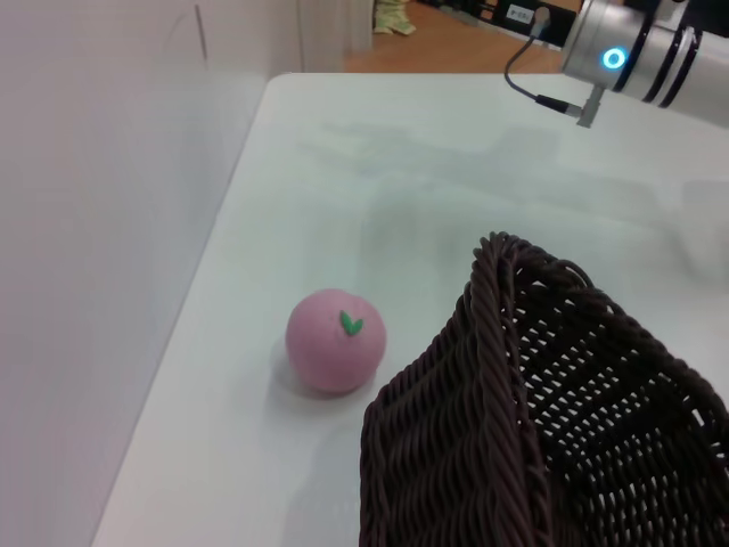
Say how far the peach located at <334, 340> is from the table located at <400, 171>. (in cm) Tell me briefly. That's roughly 25.4 cm.
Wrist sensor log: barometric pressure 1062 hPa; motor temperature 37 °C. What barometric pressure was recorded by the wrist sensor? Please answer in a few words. 1062 hPa
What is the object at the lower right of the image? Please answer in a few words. A dark brown woven basket
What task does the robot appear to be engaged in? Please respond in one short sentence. The robot appears to be placing a pink fruit-like object into a basket.
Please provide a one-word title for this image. Robotics
